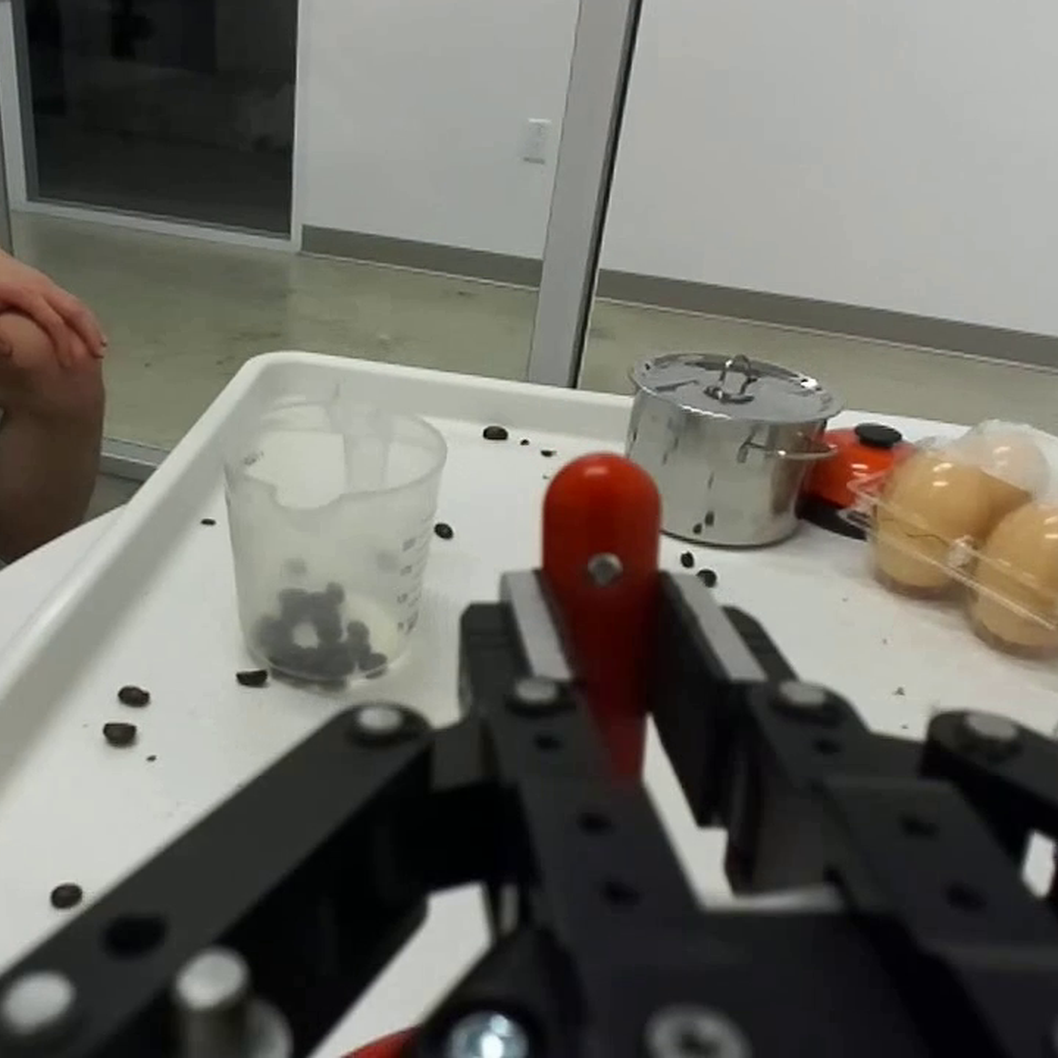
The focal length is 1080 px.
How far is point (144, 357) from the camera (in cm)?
240.5
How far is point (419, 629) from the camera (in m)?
0.427
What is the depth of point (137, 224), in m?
3.314
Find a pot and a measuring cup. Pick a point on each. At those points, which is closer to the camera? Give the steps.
Pot: at (729, 416), depth ≈ 48.0 cm
Measuring cup: at (324, 592), depth ≈ 37.1 cm
Comparison: 37.1 < 48.0
Closer to the camera: measuring cup
